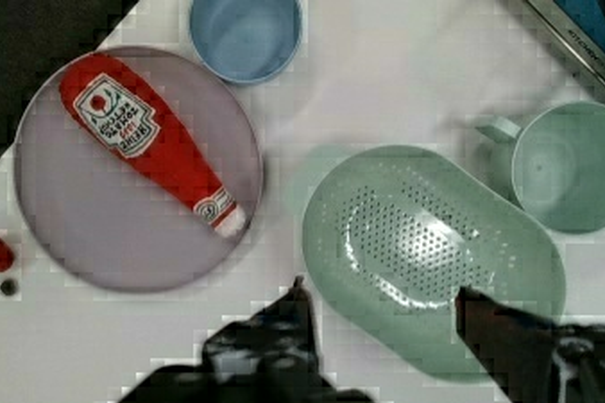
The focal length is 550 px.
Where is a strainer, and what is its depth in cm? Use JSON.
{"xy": [430, 257], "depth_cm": 56.2}
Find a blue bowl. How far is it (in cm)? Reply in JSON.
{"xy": [246, 34], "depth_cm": 57.0}
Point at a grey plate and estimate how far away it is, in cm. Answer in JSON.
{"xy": [88, 205], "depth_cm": 57.0}
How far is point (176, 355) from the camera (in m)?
0.579
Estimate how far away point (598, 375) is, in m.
0.110
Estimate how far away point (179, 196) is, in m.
0.530
